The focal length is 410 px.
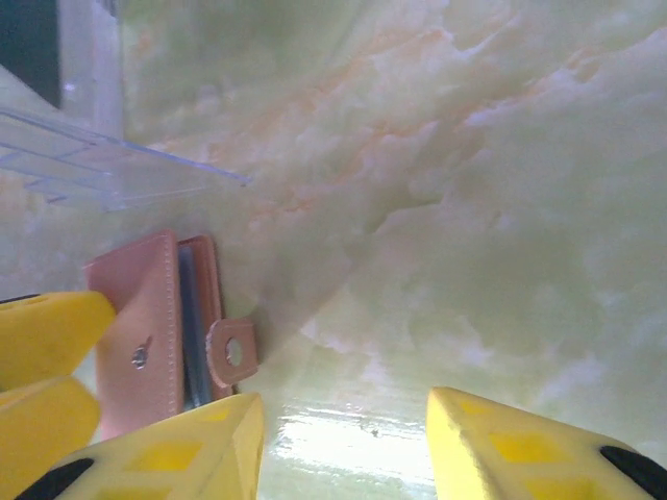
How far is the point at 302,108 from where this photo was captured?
16.6 cm

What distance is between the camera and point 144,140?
0.20 m

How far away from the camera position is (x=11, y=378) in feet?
0.56

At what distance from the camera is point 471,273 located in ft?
0.45

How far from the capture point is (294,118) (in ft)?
0.55

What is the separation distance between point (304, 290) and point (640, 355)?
0.11m

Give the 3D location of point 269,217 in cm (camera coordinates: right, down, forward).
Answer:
(-2.8, -1.4, 17.2)

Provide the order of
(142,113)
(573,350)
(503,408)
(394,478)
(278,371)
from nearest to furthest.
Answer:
(503,408)
(573,350)
(394,478)
(278,371)
(142,113)

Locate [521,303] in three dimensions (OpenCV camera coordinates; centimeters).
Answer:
(6.0, 1.7, 13.0)

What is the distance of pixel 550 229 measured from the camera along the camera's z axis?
0.417ft

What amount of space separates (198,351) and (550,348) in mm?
137

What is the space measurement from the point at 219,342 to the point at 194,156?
9.0cm

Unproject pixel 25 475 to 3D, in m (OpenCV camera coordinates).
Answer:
(-0.065, 0.047, 0.084)

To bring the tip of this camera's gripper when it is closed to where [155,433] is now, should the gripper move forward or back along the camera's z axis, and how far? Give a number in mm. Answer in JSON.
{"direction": "back", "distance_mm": 21}

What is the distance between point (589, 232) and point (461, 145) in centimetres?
4.9

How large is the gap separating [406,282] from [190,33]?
15.7cm

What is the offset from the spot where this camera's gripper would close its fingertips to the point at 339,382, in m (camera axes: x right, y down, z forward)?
(-0.001, 0.015, 0.064)

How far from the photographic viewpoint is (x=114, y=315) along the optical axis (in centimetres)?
18.7

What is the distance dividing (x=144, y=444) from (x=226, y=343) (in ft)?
0.29

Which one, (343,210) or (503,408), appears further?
(343,210)

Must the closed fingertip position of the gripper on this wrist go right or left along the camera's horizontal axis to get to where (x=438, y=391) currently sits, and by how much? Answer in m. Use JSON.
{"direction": "right", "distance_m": 0.020}

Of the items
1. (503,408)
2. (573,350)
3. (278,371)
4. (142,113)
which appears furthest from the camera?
(142,113)

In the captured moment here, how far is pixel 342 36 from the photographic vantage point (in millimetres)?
159

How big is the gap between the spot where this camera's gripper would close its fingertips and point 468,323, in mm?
63

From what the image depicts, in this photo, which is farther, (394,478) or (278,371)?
(278,371)

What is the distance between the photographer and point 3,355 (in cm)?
16.9

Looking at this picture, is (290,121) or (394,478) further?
(290,121)
